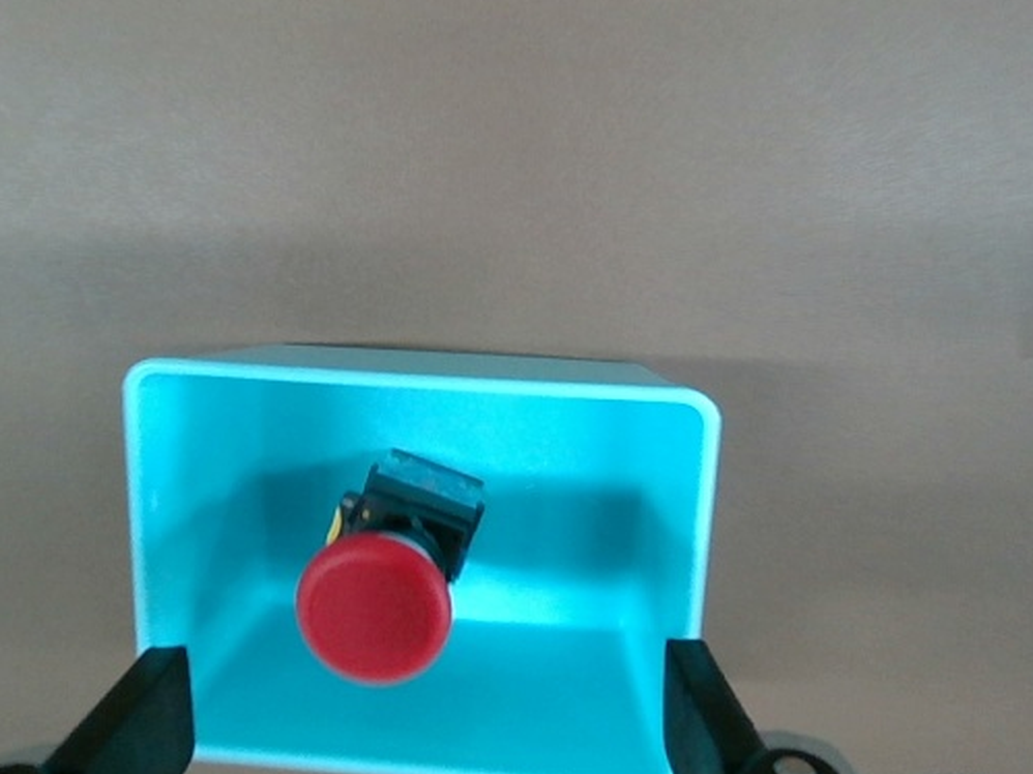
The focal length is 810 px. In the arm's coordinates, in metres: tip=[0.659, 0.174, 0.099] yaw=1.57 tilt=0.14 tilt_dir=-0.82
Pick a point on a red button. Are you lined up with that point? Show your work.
Red button: pixel (373, 609)
Spot straight below the gripper: (471, 529)
Error right in the image ≈ -0.020 m
Error up in the image ≈ -0.004 m
Image right, in the arm's axes = (cos(yaw), sin(yaw)) = (cos(1.57), sin(1.57)) = (0.001, 1.000)
Image up, in the arm's axes = (-sin(yaw), cos(yaw)) = (-1.000, 0.001)
Move = error right * image right + error up * image up = -0.020 * (0.001, 1.000) + (-0.004) * (-1.000, 0.001) = (0.004, -0.020) m
Target = tip + move = (0.659, 0.174) + (0.004, -0.020) = (0.663, 0.154) m
Length of the move = sqrt(0.004^2 + (-0.020)^2) = 0.02040 m
Lined up (within 0.02 m)? 0.02040 >= 0.02, so no
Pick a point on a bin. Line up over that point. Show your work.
Bin: pixel (425, 381)
Spot straight below the gripper: (471, 529)
Error right in the image ≈ -0.008 m
Error up in the image ≈ 0.049 m
Image right, in the arm's axes = (cos(yaw), sin(yaw)) = (cos(1.57), sin(1.57)) = (0.001, 1.000)
Image up, in the arm's axes = (-sin(yaw), cos(yaw)) = (-1.000, 0.001)
Move = error right * image right + error up * image up = -0.008 * (0.001, 1.000) + 0.049 * (-1.000, 0.001) = (-0.049, -0.008) m
Target = tip + move = (0.659, 0.174) + (-0.049, -0.008) = (0.610, 0.166) m
Length of the move = sqrt((-0.049)^2 + (-0.008)^2) = 0.050 m
Lined up before the move (within 0.02 m)? 0.050 >= 0.02, so no
